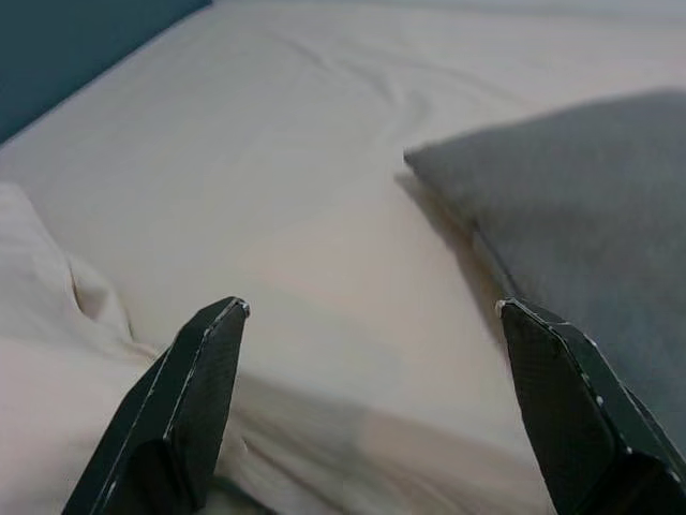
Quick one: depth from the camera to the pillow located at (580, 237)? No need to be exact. 29 centimetres.
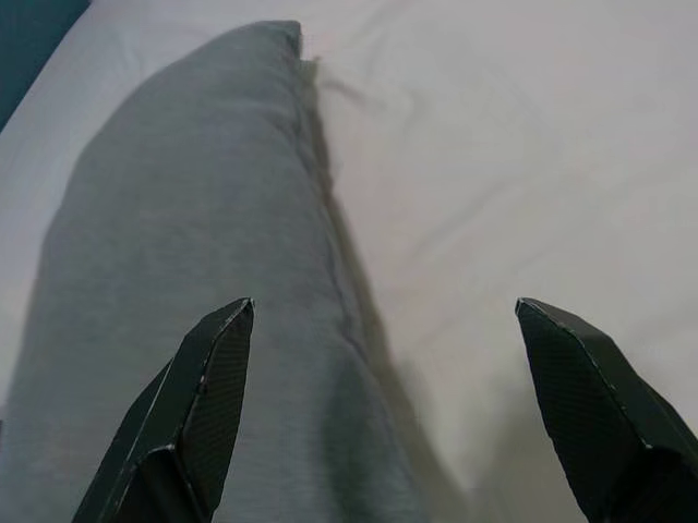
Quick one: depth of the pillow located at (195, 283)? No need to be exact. 20 centimetres.
